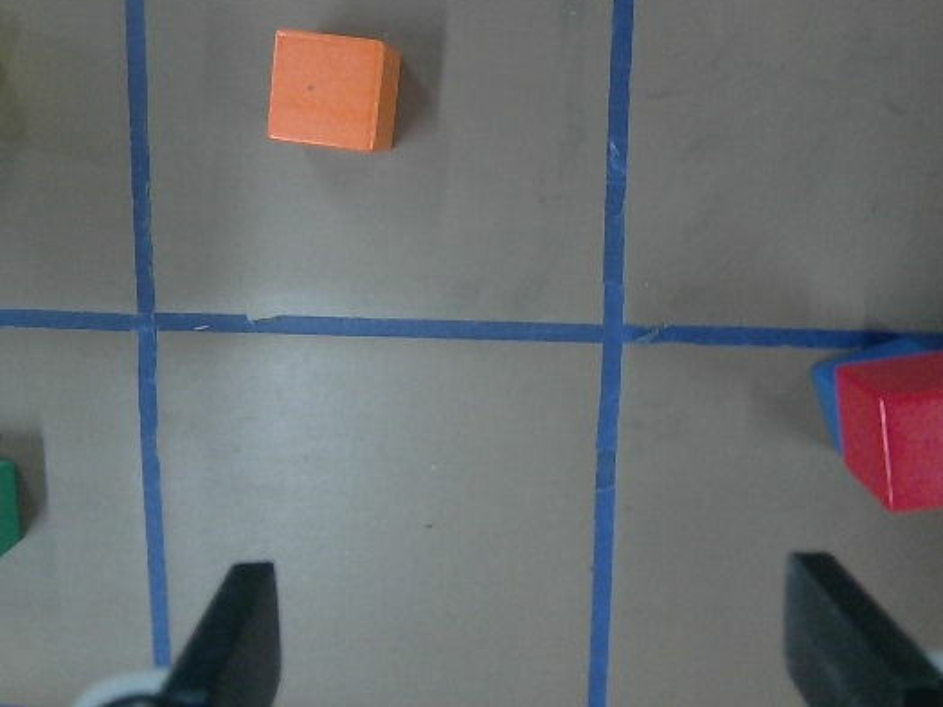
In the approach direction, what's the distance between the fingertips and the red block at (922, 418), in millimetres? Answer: About 167 mm, forward only.
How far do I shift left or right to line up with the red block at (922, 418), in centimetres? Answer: Just about 16.7 cm to the right.
